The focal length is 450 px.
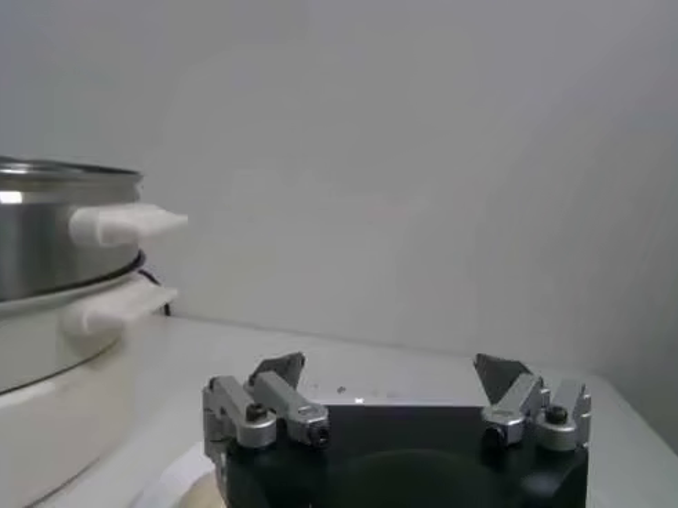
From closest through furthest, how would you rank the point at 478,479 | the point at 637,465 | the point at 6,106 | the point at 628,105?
1. the point at 478,479
2. the point at 637,465
3. the point at 628,105
4. the point at 6,106

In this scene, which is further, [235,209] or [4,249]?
[235,209]

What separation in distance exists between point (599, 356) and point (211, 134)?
62.6 centimetres

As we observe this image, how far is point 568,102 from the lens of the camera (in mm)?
555

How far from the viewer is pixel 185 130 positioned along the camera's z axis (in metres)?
0.657

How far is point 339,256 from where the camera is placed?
644 millimetres

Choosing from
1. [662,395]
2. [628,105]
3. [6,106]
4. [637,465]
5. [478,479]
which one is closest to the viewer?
[478,479]

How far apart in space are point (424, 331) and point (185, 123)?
45.0cm

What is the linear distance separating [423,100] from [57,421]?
1.684ft

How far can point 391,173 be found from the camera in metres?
0.611

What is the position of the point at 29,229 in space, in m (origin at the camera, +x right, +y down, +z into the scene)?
(-0.174, -0.014, 0.266)

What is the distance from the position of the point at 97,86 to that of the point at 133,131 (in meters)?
0.082

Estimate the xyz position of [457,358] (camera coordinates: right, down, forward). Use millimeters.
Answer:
(172, 150, 639)

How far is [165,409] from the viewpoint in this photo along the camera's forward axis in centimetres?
44.4

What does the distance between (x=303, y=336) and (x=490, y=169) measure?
35.3 centimetres

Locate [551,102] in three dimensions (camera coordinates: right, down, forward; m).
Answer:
(0.272, -0.193, 0.559)

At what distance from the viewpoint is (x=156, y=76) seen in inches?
25.67

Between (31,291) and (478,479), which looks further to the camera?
(31,291)

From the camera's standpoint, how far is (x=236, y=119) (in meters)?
0.640

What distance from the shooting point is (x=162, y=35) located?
641 mm

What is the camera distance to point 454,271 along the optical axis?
2.025 ft

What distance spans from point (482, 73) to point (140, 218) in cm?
45.8

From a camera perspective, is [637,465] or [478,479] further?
[637,465]
